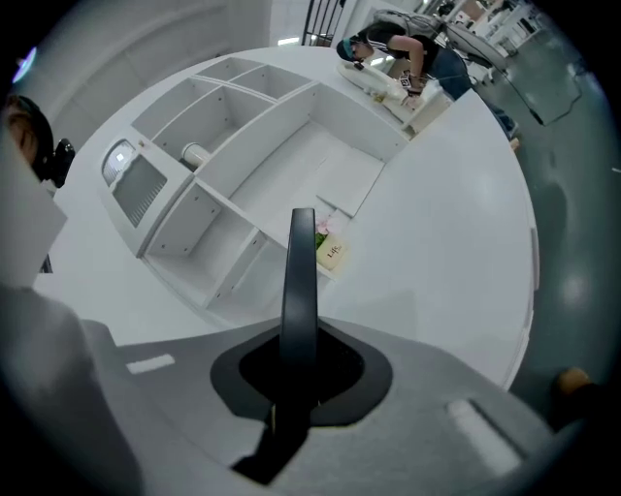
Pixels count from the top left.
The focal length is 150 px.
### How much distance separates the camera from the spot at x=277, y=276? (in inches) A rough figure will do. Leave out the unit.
23

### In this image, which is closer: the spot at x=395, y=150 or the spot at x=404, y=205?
spot at x=404, y=205

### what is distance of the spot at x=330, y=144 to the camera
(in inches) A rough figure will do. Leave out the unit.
27

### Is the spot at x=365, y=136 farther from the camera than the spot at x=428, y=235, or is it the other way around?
spot at x=365, y=136

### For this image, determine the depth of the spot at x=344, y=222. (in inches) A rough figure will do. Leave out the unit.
25

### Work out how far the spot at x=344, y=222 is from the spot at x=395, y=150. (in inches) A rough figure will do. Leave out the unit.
18

